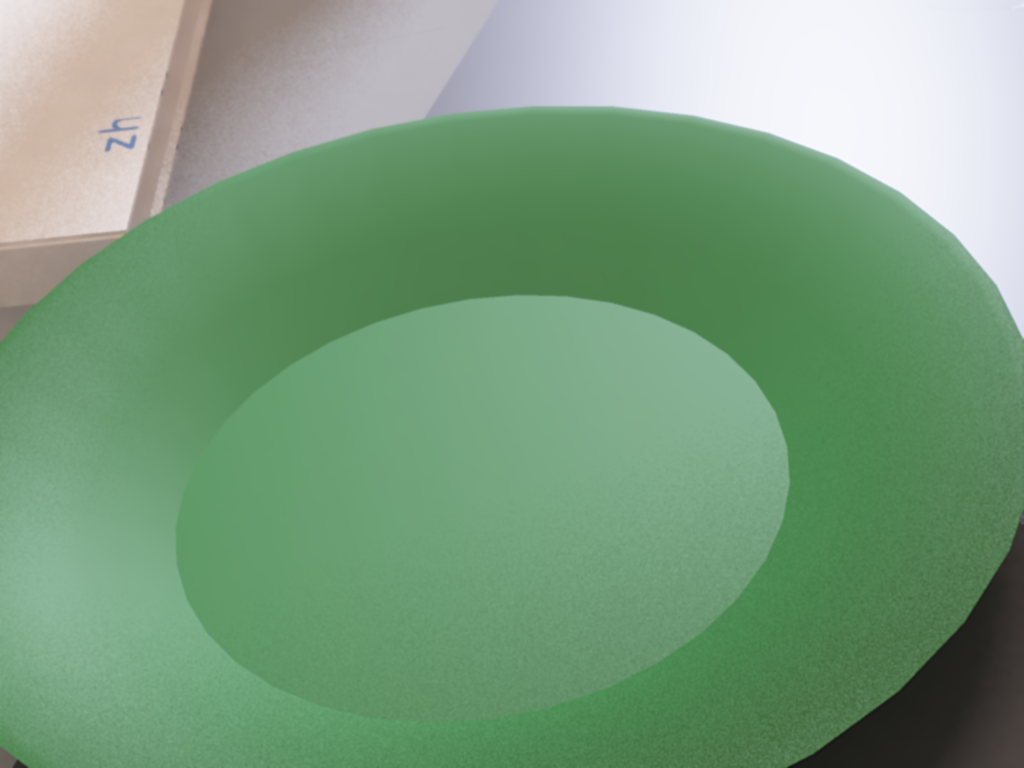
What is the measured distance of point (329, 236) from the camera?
42.4cm

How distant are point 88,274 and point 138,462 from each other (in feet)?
0.142

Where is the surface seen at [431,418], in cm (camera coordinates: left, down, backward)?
(1.4, 0.6, -39.3)

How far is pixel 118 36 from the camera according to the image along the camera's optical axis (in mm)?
489

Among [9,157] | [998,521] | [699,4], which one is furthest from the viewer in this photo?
[699,4]

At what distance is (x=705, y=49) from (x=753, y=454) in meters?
0.131

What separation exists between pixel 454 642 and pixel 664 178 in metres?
0.109

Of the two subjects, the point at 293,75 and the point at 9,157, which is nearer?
the point at 9,157

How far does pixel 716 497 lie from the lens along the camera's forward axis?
0.368 m

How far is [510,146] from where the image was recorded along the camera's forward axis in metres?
0.430

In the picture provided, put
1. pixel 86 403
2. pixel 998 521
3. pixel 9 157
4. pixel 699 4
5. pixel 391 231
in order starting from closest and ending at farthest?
1. pixel 998 521
2. pixel 86 403
3. pixel 391 231
4. pixel 9 157
5. pixel 699 4

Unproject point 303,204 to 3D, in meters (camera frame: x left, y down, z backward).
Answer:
(0.039, -0.033, -0.427)

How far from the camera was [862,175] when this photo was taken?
0.403m

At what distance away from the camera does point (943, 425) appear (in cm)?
35.8

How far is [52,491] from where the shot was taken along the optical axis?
1.244 ft

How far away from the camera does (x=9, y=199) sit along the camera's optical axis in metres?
0.446

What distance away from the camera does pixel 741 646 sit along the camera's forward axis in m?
0.337

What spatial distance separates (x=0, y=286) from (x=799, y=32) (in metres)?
0.171

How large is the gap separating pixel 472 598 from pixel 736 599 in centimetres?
4.1

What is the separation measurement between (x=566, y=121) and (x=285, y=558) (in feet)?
0.355

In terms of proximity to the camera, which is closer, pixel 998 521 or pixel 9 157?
pixel 998 521

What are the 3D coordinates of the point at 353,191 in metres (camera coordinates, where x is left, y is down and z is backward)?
(0.030, -0.036, -0.429)
